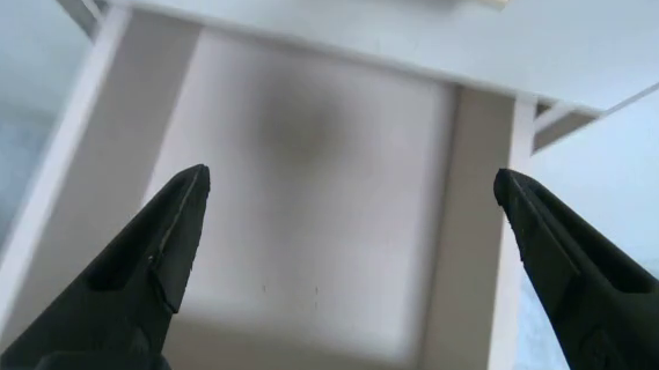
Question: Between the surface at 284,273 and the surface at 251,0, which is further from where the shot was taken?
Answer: the surface at 284,273

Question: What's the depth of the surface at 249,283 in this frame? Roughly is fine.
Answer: 40 centimeters

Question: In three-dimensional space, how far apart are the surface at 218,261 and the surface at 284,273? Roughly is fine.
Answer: 7 centimeters

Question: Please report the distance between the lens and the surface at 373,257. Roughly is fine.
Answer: 41 centimeters

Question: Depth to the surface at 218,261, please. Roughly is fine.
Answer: 40 centimeters

